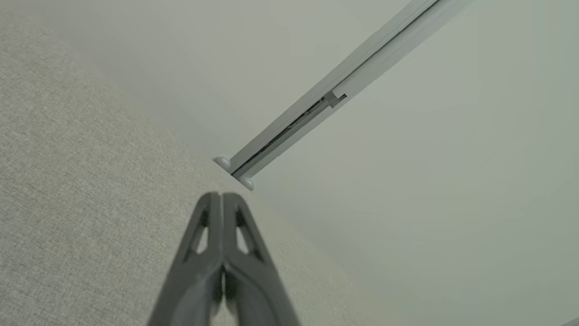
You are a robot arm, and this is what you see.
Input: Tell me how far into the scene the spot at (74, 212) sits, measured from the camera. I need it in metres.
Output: 0.208 metres
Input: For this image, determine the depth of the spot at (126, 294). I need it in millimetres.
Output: 201 millimetres
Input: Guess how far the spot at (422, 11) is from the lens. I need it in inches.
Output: 27.1 inches
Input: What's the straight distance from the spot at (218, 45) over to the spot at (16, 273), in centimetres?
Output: 56.9 centimetres
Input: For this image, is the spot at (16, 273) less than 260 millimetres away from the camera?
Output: Yes
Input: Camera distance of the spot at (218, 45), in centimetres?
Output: 66.3 centimetres
